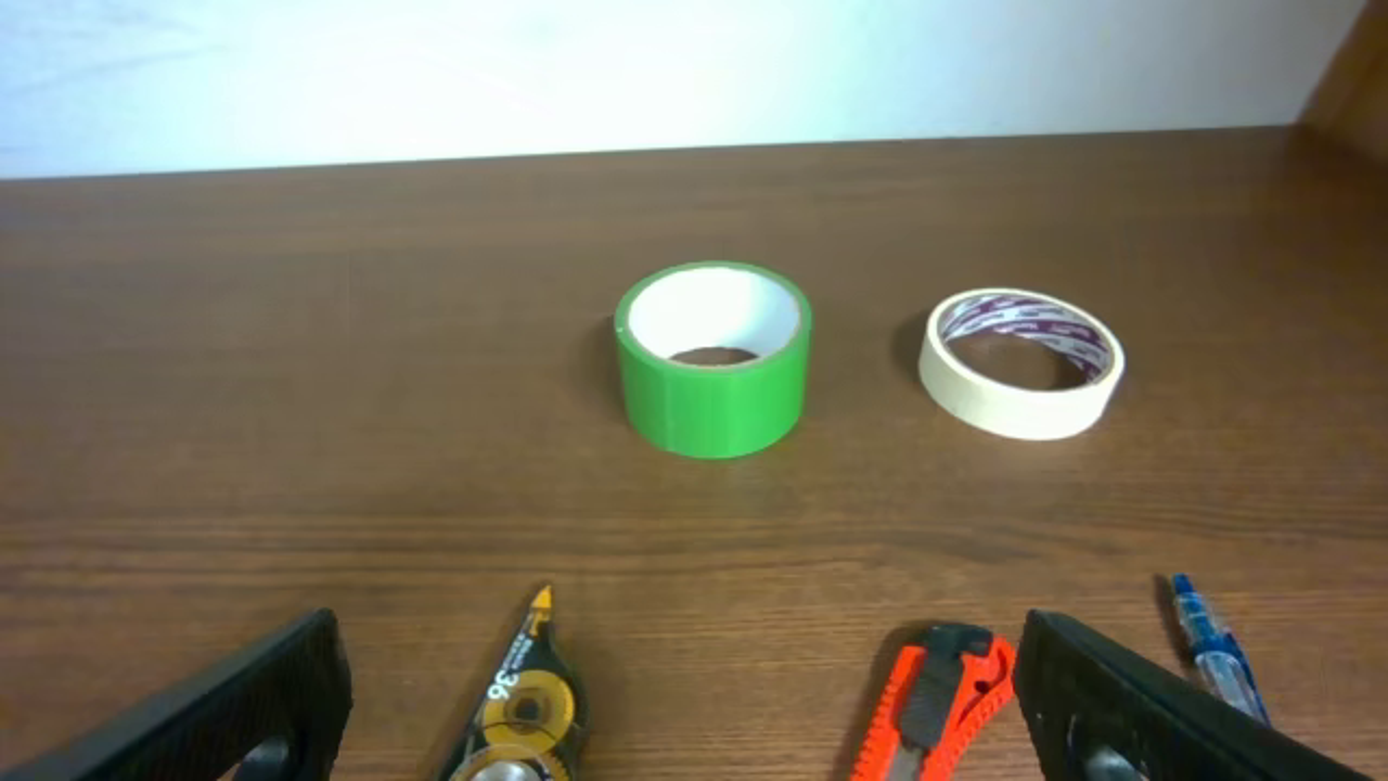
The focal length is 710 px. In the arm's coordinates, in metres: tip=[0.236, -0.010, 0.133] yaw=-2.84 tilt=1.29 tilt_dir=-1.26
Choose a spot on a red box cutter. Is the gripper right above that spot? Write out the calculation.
Red box cutter: pixel (946, 693)
Where the gripper would land: below the picture
Error right in the picture ≈ 0.079 m
Error up in the picture ≈ 0.059 m
Picture right, in the arm's axes = (cos(yaw), sin(yaw)) = (cos(-2.84), sin(-2.84)) = (-0.955, -0.297)
Picture up, in the arm's axes = (-sin(yaw), cos(yaw)) = (0.297, -0.955)
Move = error right * picture right + error up * picture up = 0.079 * (-0.955, -0.297) + 0.059 * (0.297, -0.955) = (-0.058, -0.080) m
New position = tip + move = (0.236, -0.010) + (-0.058, -0.080) = (0.178, -0.090) m
Length of the move = sqrt((-0.058)^2 + (-0.080)^2) = 0.099 m
Lined up (within 0.02 m)? 0.099 >= 0.02, so no
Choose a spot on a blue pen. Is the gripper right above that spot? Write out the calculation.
Blue pen: pixel (1222, 662)
Where the gripper would land: below the picture
Error right in the picture ≈ 0.174 m
Error up in the picture ≈ 0.070 m
Picture right, in the arm's axes = (cos(yaw), sin(yaw)) = (cos(-2.84), sin(-2.84)) = (-0.955, -0.297)
Picture up, in the arm's axes = (-sin(yaw), cos(yaw)) = (0.297, -0.955)
Move = error right * picture right + error up * picture up = 0.174 * (-0.955, -0.297) + 0.070 * (0.297, -0.955) = (-0.145, -0.119) m
New position = tip + move = (0.236, -0.010) + (-0.145, -0.119) = (0.091, -0.129) m
Length of the move = sqrt((-0.145)^2 + (-0.119)^2) = 0.188 m
Lined up (within 0.02 m)? 0.188 >= 0.02, so no
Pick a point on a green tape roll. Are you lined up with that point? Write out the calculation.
Green tape roll: pixel (710, 411)
Where the gripper would land: below the picture
Error right in the picture ≈ 0.004 m
Error up in the picture ≈ 0.175 m
Picture right, in the arm's axes = (cos(yaw), sin(yaw)) = (cos(-2.84), sin(-2.84)) = (-0.955, -0.297)
Picture up, in the arm's axes = (-sin(yaw), cos(yaw)) = (0.297, -0.955)
Move = error right * picture right + error up * picture up = 0.004 * (-0.955, -0.297) + 0.175 * (0.297, -0.955) = (0.048, -0.168) m
New position = tip + move = (0.236, -0.010) + (0.048, -0.168) = (0.284, -0.178) m
Length of the move = sqrt(0.048^2 + (-0.168)^2) = 0.175 m
Lined up (within 0.02 m)? 0.175 >= 0.02, so no
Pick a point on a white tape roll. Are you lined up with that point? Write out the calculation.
White tape roll: pixel (1009, 411)
Where the gripper would land: below the picture
Error right in the picture ≈ 0.140 m
Error up in the picture ≈ 0.188 m
Picture right, in the arm's axes = (cos(yaw), sin(yaw)) = (cos(-2.84), sin(-2.84)) = (-0.955, -0.297)
Picture up, in the arm's axes = (-sin(yaw), cos(yaw)) = (0.297, -0.955)
Move = error right * picture right + error up * picture up = 0.140 * (-0.955, -0.297) + 0.188 * (0.297, -0.955) = (-0.078, -0.221) m
New position = tip + move = (0.236, -0.010) + (-0.078, -0.221) = (0.158, -0.231) m
Length of the move = sqrt((-0.078)^2 + (-0.221)^2) = 0.234 m
Lined up (within 0.02 m)? 0.234 >= 0.02, so no
